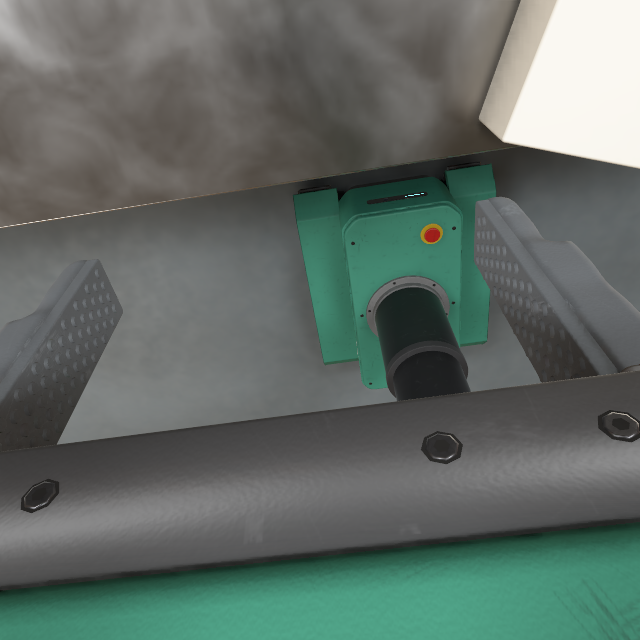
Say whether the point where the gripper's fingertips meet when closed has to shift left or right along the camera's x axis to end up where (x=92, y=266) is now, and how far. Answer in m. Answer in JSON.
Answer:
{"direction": "left", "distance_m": 0.057}

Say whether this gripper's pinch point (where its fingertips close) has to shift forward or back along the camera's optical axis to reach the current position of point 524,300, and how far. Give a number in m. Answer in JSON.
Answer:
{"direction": "back", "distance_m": 0.040}

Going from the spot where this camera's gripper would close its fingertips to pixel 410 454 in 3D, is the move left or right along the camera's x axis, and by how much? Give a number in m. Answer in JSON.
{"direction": "right", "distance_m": 0.020}

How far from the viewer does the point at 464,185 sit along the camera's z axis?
1140 millimetres

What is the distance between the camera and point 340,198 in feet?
4.16

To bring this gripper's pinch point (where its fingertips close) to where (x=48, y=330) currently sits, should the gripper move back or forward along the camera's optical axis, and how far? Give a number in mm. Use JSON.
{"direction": "back", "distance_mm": 31}

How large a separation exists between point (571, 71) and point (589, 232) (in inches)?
50.00

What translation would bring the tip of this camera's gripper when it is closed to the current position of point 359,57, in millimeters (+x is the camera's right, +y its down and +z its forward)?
(31, -125, 121)

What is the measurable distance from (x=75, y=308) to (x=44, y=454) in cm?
7.2

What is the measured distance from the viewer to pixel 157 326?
1.49 metres

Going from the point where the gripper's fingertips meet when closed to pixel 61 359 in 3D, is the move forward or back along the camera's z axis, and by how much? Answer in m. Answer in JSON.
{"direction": "back", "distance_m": 0.029}

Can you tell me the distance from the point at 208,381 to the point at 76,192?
4.457ft

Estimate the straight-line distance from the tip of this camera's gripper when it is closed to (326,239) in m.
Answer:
1.05

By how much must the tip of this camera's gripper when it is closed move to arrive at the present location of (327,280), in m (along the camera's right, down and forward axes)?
(0.028, -0.081, 1.108)

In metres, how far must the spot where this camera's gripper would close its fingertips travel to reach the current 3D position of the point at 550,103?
0.18

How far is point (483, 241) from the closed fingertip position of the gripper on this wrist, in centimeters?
5.6

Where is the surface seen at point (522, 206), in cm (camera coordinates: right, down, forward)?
(52.6, -29.5, 129.8)

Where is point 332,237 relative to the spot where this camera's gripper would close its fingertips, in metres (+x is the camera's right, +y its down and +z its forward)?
(0.039, -0.178, 1.037)

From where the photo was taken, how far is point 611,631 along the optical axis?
41mm

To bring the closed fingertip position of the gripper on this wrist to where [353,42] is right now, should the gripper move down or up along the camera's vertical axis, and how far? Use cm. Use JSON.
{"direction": "up", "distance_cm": 13.1}
